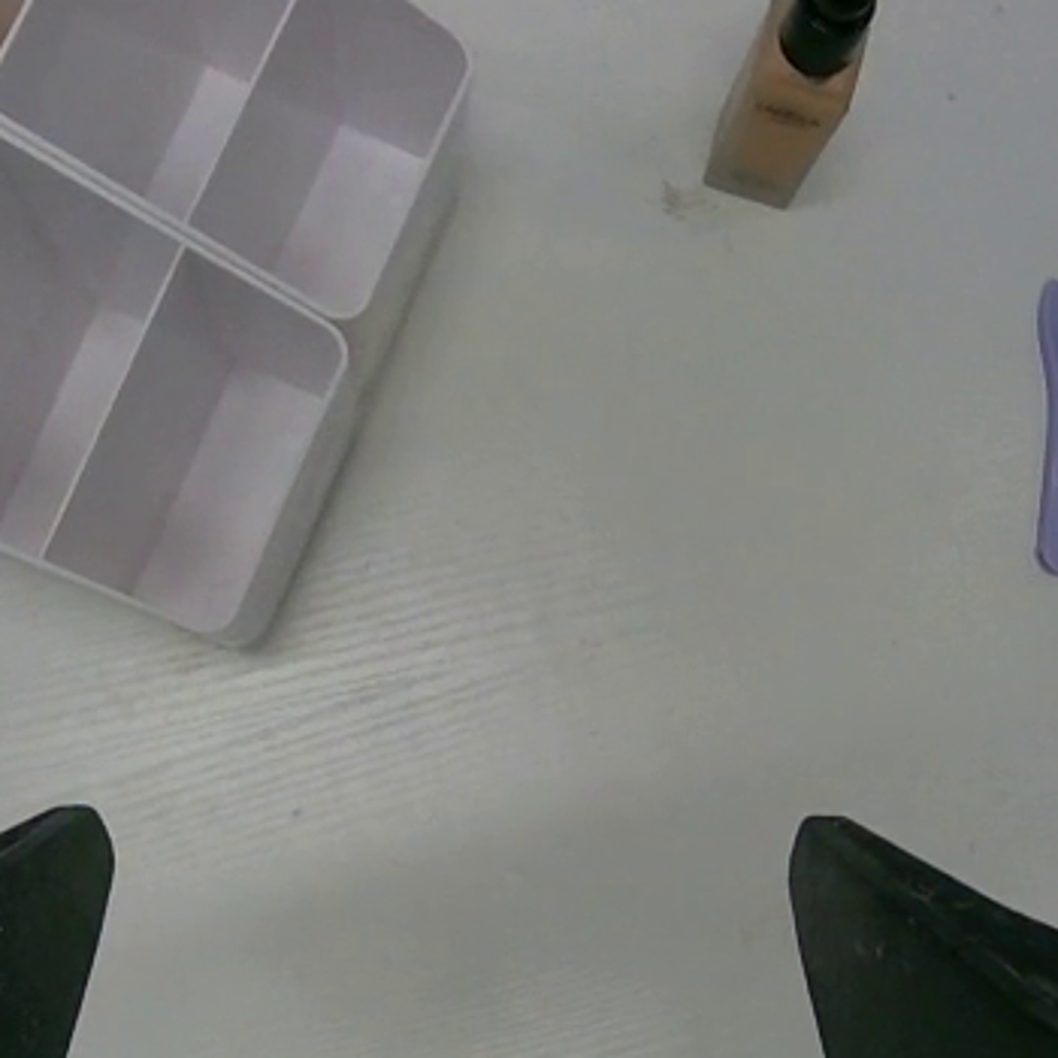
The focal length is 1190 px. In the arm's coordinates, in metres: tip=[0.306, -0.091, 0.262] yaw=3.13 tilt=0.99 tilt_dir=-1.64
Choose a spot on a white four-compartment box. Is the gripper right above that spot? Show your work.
White four-compartment box: at (43, 243)
Where the gripper would land: (415, 828)
Error right in the picture: about -0.110 m
Error up in the picture: about 0.166 m
Picture right, in the arm's axes = (cos(yaw), sin(yaw)) = (cos(3.13), sin(3.13)) = (-1.000, 0.012)
Picture up, in the arm's axes = (-sin(yaw), cos(yaw)) = (-0.012, -1.000)
Move = error right * picture right + error up * picture up = -0.110 * (-1.000, 0.012) + 0.166 * (-0.012, -1.000) = (0.108, -0.167) m
Target = tip + move = (0.306, -0.091) + (0.108, -0.167) = (0.414, -0.258) m
Length of the move = sqrt(0.108^2 + (-0.167)^2) = 0.199 m
Lined up (within 0.02 m)? 0.199 >= 0.02, so no
